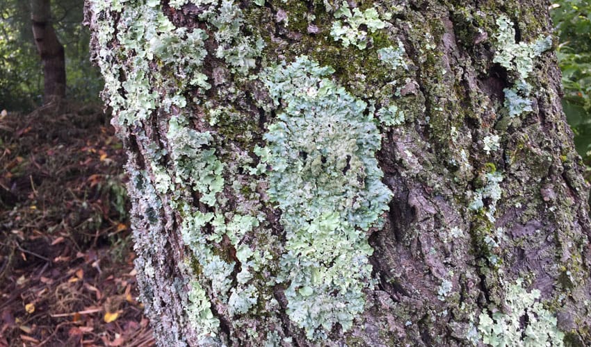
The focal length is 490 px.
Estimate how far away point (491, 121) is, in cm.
41.3
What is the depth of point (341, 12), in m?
0.379
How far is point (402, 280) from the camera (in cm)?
39.2
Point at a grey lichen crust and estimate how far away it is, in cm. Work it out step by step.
Pixel: (322, 193)
Endpoints: (305, 56), (330, 329)
Size in the image = √((330 − 305)² + (329 − 56)²) = 274 px
True size ≈ 21.5 cm
Distance = focal length × true size / size in the image = 490 × 21.5 / 274 = 38.4 cm
